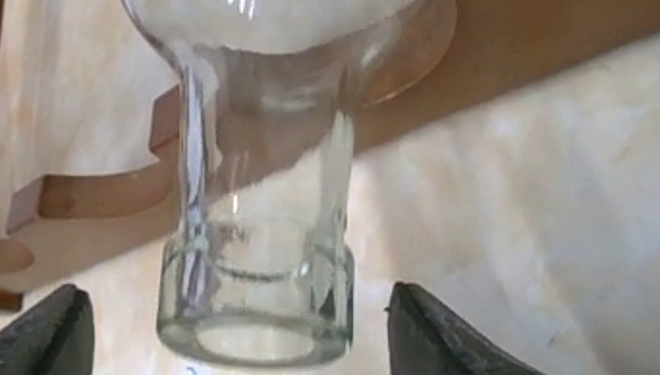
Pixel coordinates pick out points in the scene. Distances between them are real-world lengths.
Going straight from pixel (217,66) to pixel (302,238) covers 0.03 m.
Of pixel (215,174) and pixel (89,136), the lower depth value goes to pixel (215,174).
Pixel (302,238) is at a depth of 0.14 m.
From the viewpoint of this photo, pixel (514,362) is 0.11 m away.
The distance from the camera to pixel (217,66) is 0.14 m.
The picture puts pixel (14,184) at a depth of 0.40 m.
